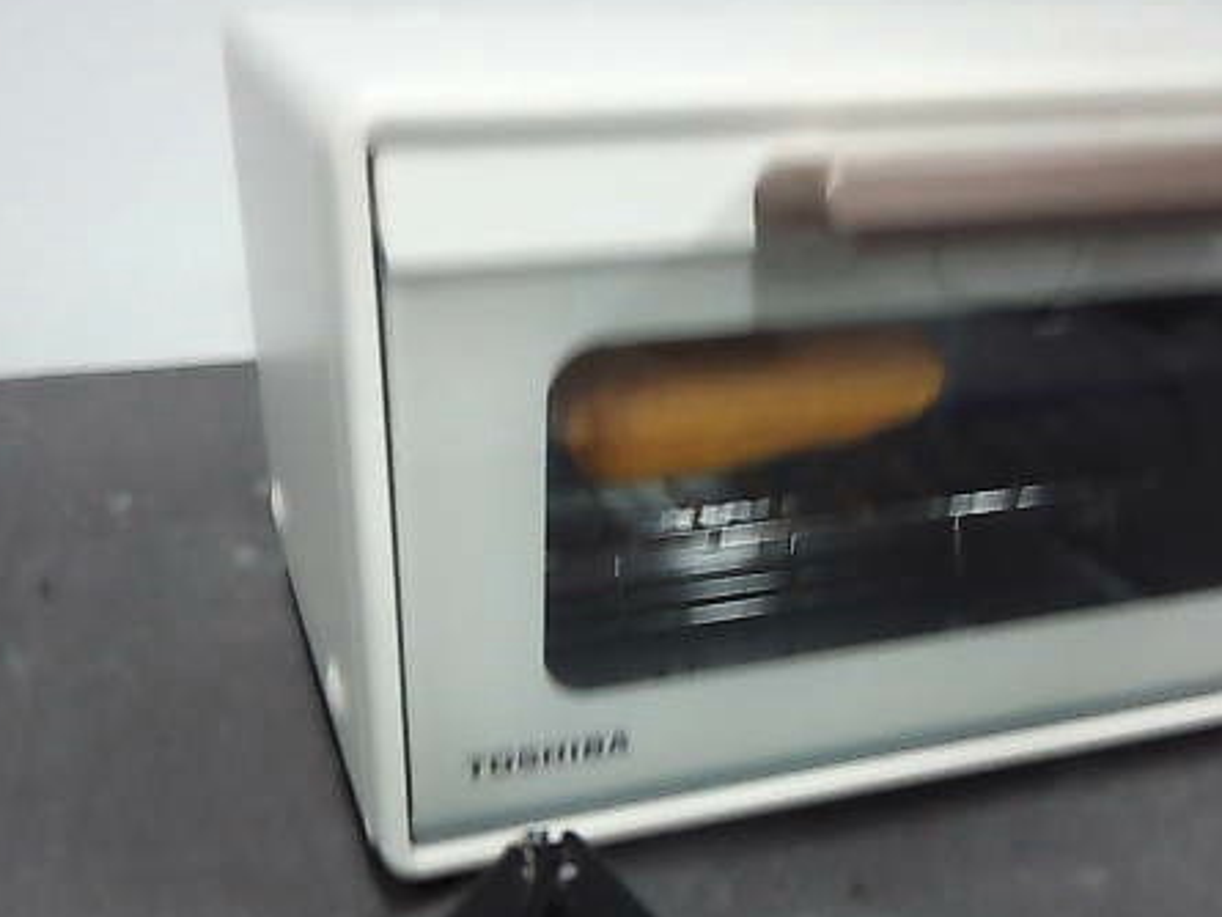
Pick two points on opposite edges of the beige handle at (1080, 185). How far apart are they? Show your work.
Real size ~ 1.3 cm
Edge pixels: (1078, 147), (1082, 218)
Size in the image = sqrt((1082 - 1078)**2 + (218 - 147)**2) = 71 px
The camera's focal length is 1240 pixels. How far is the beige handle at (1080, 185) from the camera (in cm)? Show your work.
Depth = focal length * real size / size in the image = 1240 * 1.3 / 71 = 22.7 cm
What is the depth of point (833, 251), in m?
0.258
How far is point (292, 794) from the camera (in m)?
0.372
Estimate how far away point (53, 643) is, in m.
0.443
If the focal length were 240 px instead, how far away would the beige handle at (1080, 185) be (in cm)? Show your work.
Depth = focal length * real size / size in the image = 240 * 1.3 / 71 = 4.4 cm
